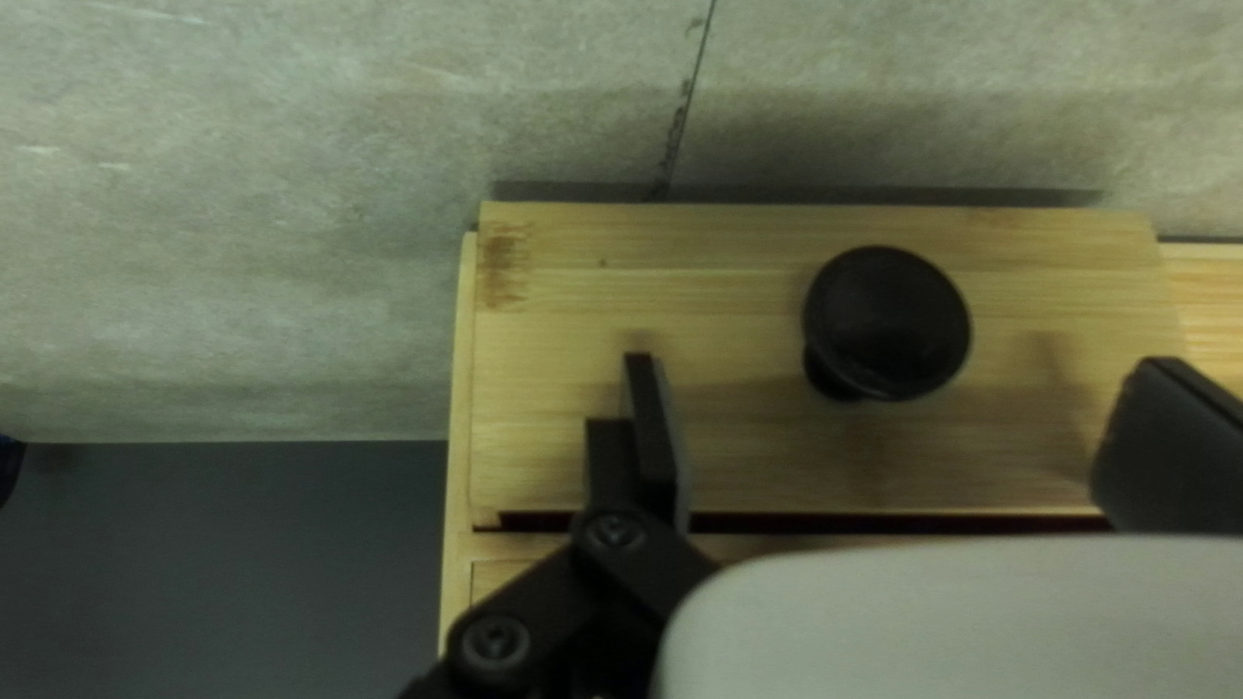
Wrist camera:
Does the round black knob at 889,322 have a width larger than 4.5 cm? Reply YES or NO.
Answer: NO
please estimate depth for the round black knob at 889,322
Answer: Maybe 160 mm.
